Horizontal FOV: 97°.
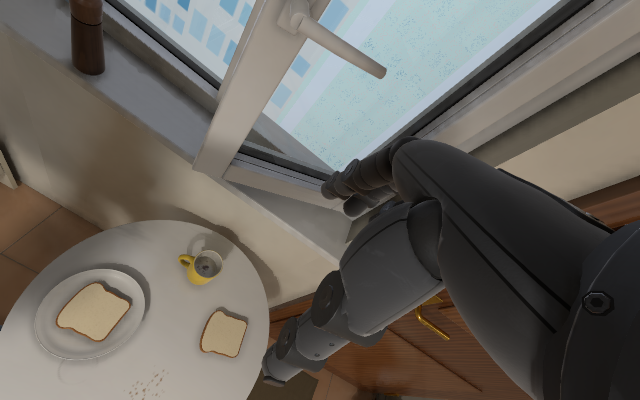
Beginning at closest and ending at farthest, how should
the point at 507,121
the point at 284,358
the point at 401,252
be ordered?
1. the point at 401,252
2. the point at 284,358
3. the point at 507,121

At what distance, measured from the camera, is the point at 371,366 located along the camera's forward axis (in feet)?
4.317

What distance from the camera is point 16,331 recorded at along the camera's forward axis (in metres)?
0.592

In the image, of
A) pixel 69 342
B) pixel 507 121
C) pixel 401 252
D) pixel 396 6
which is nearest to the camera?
pixel 401 252

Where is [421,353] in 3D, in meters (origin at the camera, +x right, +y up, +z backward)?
(0.367, -0.555, -1.022)

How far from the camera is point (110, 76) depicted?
2.035 ft

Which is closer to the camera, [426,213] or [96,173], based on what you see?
[426,213]

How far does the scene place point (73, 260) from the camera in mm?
693

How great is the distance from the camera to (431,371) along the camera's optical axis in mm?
1113

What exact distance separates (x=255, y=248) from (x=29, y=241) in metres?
1.030

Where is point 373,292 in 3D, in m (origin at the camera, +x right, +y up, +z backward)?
(0.017, -0.029, -0.090)

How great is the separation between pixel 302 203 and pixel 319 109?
2932.3 centimetres

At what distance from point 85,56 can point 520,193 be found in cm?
76.2

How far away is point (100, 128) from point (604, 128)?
108.6cm

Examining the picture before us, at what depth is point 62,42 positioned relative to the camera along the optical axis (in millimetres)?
594

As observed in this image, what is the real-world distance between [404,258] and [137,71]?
0.801 meters

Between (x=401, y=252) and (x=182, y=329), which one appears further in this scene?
(x=182, y=329)

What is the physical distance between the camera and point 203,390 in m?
0.725

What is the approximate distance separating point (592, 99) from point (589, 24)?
106 mm

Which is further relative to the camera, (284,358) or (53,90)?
(53,90)

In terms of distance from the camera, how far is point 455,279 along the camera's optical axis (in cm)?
6.8

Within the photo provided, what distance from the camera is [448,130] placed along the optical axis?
0.510 metres

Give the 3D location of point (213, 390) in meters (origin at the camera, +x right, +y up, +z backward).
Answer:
(-0.277, -0.496, -0.736)
